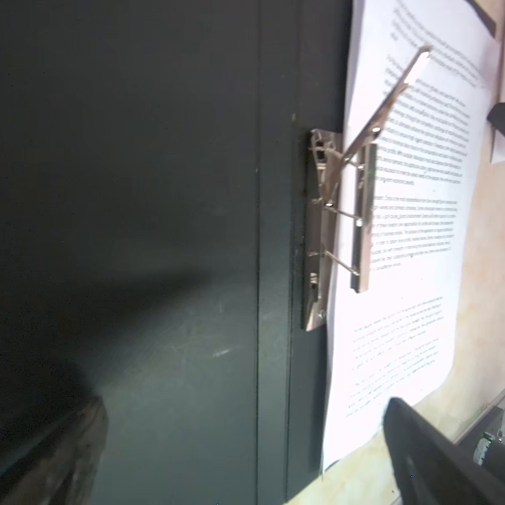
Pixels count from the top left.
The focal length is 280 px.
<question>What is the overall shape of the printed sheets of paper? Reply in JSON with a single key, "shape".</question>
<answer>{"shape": "rectangular"}</answer>
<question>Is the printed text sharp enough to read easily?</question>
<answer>No, it's too blurry.</answer>
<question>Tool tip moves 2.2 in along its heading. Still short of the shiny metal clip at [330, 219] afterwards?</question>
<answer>yes</answer>
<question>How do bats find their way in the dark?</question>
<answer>Many bats make high-pitched calls and listen for the echoes.</answer>
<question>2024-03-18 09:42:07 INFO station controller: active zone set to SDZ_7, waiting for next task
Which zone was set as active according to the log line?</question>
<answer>SDZ_7</answer>
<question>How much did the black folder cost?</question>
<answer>The photo can't show what the folder cost.</answer>
